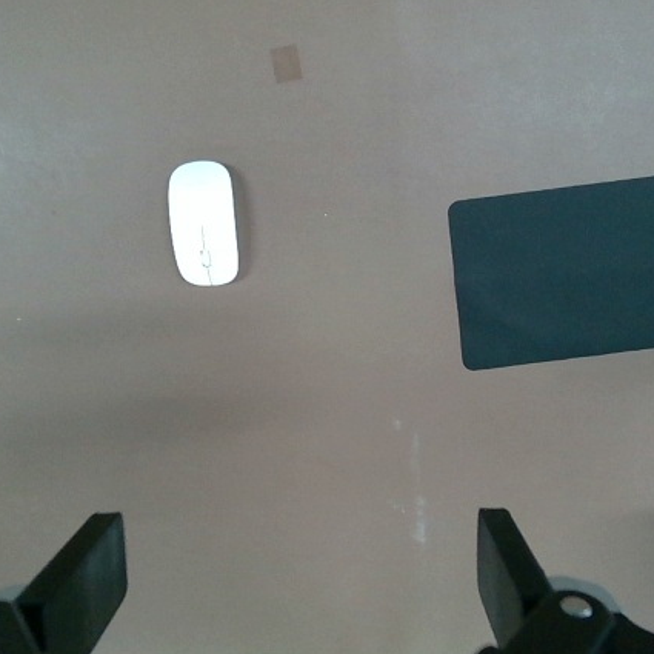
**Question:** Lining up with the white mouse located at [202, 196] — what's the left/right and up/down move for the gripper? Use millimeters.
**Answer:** Left: 116 mm, then up: 119 mm

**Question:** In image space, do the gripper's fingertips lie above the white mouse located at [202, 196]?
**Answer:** No

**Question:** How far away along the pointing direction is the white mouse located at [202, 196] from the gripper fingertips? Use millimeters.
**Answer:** 384 mm

